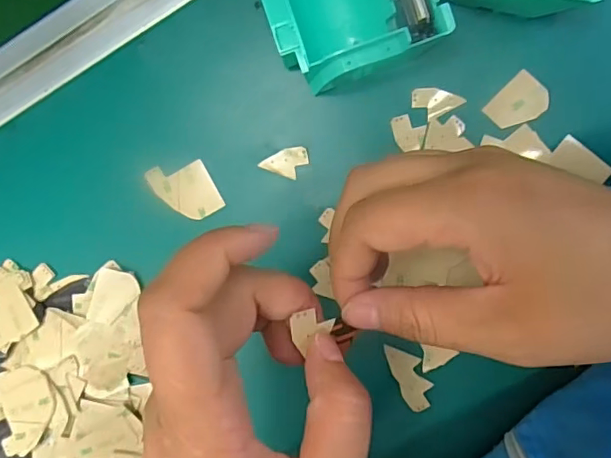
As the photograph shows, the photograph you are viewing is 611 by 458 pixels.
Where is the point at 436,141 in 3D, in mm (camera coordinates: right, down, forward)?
(69, -46, 273)

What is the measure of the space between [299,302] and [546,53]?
0.604ft

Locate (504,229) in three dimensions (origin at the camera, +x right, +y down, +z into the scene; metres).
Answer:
(0.060, 0.000, 0.157)

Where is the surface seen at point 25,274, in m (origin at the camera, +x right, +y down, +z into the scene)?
(-0.159, 0.026, 0.313)

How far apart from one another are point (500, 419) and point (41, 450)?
0.832 ft

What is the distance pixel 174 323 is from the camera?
156 millimetres

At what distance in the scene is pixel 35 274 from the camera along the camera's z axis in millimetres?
311

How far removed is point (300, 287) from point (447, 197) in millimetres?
67

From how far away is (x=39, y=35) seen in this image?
0.300m

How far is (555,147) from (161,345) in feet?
0.697

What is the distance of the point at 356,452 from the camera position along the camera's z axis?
0.574ft

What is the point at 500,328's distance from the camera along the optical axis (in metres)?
0.169

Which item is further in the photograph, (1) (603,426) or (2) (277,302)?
(1) (603,426)

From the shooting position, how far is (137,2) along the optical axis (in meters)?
0.291

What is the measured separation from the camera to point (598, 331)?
15.8 cm

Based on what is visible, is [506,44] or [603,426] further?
[506,44]

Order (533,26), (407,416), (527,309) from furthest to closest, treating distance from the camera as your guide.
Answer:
(407,416) > (533,26) > (527,309)

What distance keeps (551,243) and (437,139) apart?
0.129 m

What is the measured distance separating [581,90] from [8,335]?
33.8cm

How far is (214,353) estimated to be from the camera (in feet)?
0.527

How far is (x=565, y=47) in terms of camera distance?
0.864 ft

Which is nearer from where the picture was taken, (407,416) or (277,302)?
(277,302)

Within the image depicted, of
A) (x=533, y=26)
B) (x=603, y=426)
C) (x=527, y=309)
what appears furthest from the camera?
(x=533, y=26)
